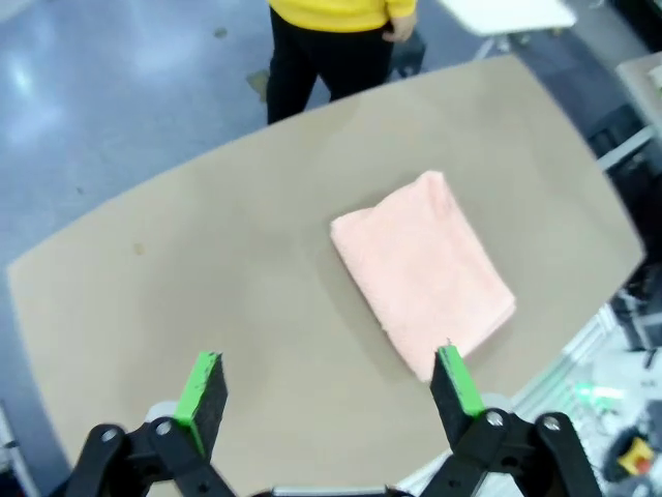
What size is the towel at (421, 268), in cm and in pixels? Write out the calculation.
Real size: about 24.3 cm
Endpoints: (382, 201), (470, 350)
Size in the image = sqrt((470 - 382)^2 + (350 - 201)^2) = 173 px
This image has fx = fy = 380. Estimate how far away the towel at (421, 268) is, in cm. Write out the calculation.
Depth = focal length * real size / size in the image = 380 * 24.3 / 173 = 53.4 cm
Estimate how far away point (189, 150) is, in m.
1.52
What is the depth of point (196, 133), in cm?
154.7
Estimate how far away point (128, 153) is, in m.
1.48
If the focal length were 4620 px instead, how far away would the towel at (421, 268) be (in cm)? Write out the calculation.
Depth = focal length * real size / size in the image = 4620 * 24.3 / 173 = 648.9 cm
